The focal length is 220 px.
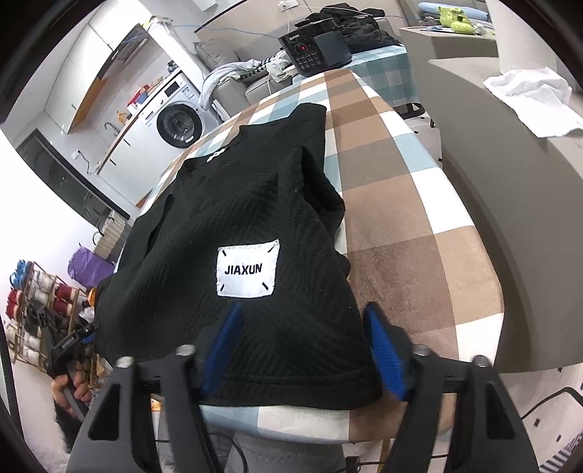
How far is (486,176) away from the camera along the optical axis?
0.551 ft

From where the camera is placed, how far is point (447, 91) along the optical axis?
6.55 inches

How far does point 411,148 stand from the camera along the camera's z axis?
0.172 meters

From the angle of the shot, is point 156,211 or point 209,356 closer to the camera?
point 209,356

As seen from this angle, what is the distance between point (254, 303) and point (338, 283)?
6.3 cm

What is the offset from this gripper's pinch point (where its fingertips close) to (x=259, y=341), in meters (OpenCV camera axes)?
(-0.027, 0.020, 0.001)

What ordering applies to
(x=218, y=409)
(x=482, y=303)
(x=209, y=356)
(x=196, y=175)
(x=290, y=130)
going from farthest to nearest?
1. (x=196, y=175)
2. (x=290, y=130)
3. (x=218, y=409)
4. (x=482, y=303)
5. (x=209, y=356)

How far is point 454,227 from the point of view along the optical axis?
0.121 meters

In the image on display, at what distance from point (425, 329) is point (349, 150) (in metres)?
0.183

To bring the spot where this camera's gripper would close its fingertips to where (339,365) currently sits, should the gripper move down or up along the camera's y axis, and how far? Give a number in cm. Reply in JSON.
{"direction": "down", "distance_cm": 2.1}

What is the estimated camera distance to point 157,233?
0.336 m

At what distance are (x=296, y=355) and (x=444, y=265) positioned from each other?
0.101m

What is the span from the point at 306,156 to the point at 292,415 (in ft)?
0.614

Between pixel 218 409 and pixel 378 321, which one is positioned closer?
pixel 378 321

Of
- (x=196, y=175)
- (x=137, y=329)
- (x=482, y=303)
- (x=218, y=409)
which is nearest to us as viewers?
(x=482, y=303)

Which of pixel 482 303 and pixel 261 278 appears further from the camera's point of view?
pixel 261 278

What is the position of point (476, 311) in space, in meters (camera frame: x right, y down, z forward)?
(0.096, 0.033, 0.092)

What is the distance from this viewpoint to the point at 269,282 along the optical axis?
5.81 inches

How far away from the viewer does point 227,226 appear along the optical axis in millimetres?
180

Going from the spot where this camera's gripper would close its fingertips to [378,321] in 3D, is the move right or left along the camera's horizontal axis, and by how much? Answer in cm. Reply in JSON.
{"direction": "right", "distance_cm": 3.0}

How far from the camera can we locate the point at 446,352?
0.091m

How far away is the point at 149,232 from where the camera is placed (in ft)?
1.174

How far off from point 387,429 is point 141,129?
98.52 inches

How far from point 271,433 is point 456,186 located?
1.224 feet

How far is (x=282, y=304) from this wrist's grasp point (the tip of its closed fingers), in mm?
14

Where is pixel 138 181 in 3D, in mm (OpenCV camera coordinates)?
(-1955, -838, 2057)

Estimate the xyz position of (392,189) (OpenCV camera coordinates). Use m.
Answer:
(0.071, -0.049, 0.161)
